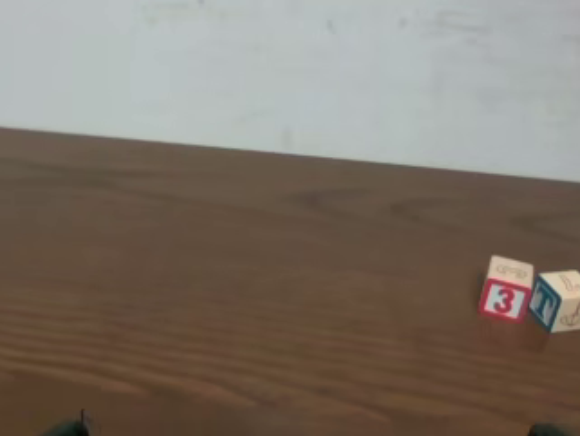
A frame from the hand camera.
point 212,24 / the white wall at 358,28 distance - 13.7 centimeters
camera proximity point 197,386 vs the white wall at 358,28 - Point 197,386
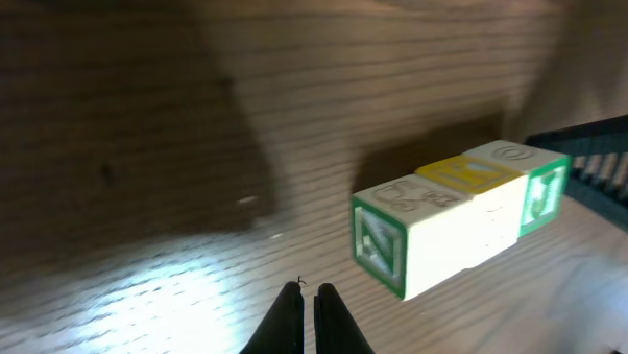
the yellow-topped block at 463,177 / point 399,213 distance - 3.7 centimeters
camera proximity point 491,168 vs point 399,213 - Point 399,213
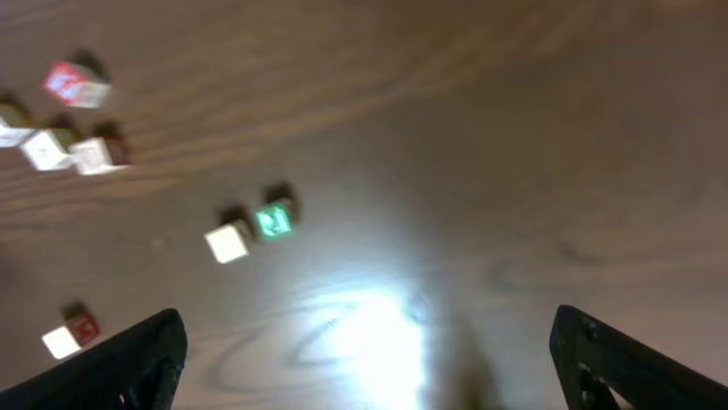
the red-faced cube at 75,84 / the green block at 275,220 distance - 21.9 centimeters
